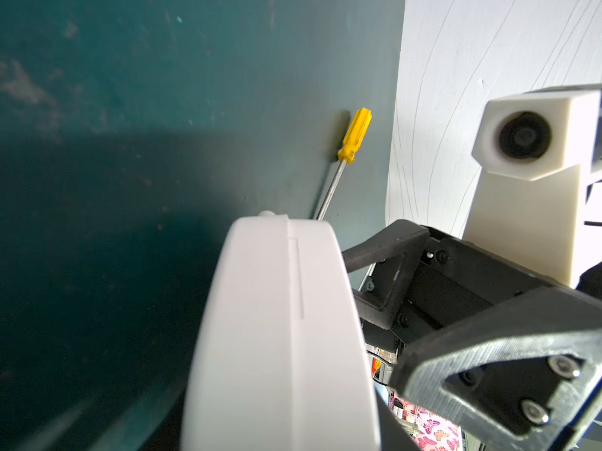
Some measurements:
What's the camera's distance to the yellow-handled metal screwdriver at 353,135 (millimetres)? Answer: Approx. 241 millimetres
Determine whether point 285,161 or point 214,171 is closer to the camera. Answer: Point 214,171
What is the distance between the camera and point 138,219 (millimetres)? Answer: Approx. 75 millimetres
